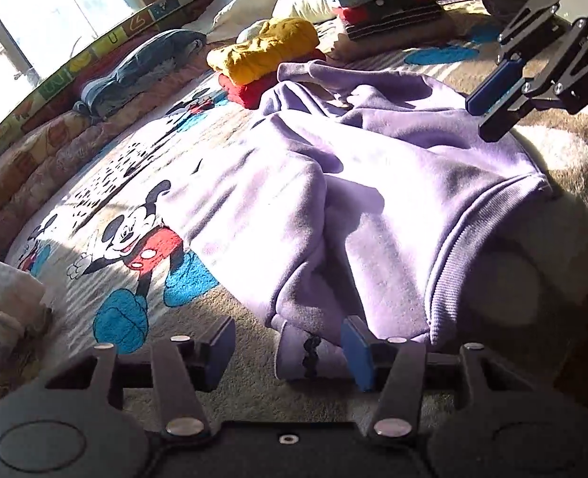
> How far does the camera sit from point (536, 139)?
About 27.1 centimeters.
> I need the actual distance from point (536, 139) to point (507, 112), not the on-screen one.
About 13.4 centimeters.
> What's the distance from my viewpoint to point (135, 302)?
About 36.0 centimeters.
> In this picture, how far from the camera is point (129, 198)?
About 59.9 centimeters.
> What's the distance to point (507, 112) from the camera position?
About 18.3 centimeters.
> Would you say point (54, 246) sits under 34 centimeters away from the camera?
No.
